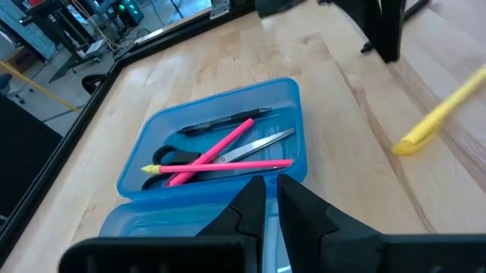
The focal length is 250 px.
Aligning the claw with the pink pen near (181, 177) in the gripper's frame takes 8.2 cm left and 8.0 cm down.
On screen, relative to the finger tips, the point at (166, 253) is lower.
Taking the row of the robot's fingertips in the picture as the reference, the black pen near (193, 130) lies above it.
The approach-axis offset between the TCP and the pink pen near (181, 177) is 14.9 cm.
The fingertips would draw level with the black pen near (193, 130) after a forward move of 23.4 cm.
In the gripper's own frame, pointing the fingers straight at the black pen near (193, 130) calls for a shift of 8.4 cm left and 5.1 cm down.
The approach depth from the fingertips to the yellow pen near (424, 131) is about 11.3 cm.
